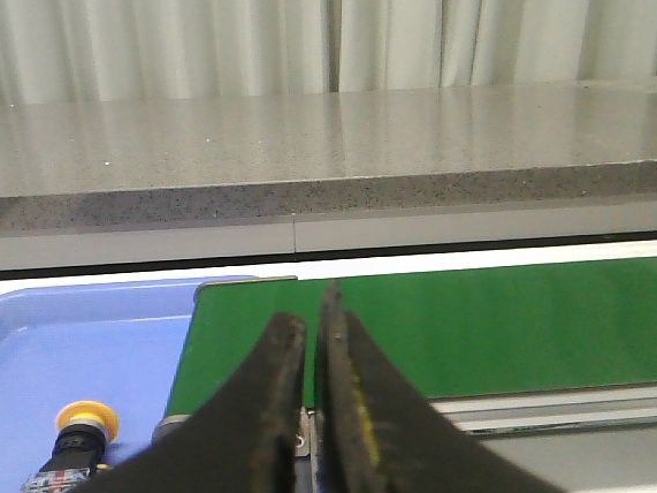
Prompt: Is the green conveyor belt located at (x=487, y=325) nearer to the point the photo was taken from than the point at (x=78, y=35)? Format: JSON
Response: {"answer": true}

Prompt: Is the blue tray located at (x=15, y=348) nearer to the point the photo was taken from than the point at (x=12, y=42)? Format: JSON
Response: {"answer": true}

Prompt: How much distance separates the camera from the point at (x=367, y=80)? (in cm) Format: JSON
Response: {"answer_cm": 111.3}

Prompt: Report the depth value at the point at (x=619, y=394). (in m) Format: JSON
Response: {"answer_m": 0.317}

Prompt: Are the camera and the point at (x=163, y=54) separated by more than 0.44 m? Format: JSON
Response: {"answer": true}

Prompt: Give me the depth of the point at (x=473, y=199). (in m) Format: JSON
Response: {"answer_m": 0.623}

